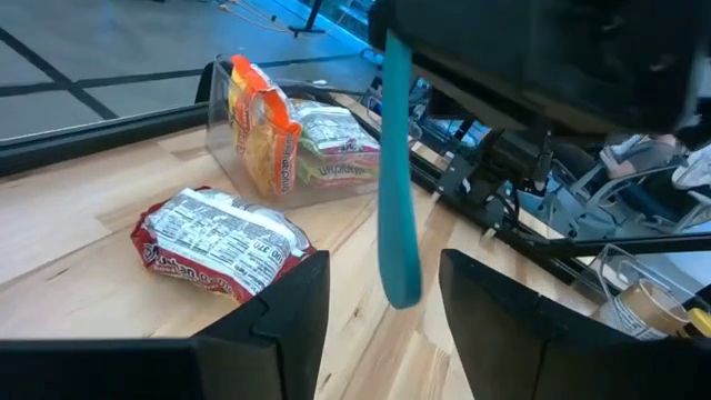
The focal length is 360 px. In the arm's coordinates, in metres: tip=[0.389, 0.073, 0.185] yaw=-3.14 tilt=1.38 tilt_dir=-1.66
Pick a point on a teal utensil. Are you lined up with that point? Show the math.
Teal utensil: pixel (396, 167)
Spot straight below the gripper: (391, 266)
Offset right in the picture: about -0.012 m
Offset up in the picture: about 0.008 m
Picture right, in the arm's axes = (cos(yaw), sin(yaw)) = (cos(-3.14), sin(-3.14)) = (-1.000, -0.002)
Picture up, in the arm's axes = (-sin(yaw), cos(yaw)) = (0.002, -1.000)
Move = offset right * picture right + offset up * picture up = -0.012 * (-1.000, -0.002) + 0.008 * (0.002, -1.000) = (0.012, -0.008) m
Goal = tip + move = (0.389, 0.073) + (0.012, -0.008) = (0.401, 0.065) m
Length of the move = sqrt(0.012^2 + (-0.008)^2) = 0.014 m
Lined up (within 0.02 m)? 0.014 < 0.02, so yes
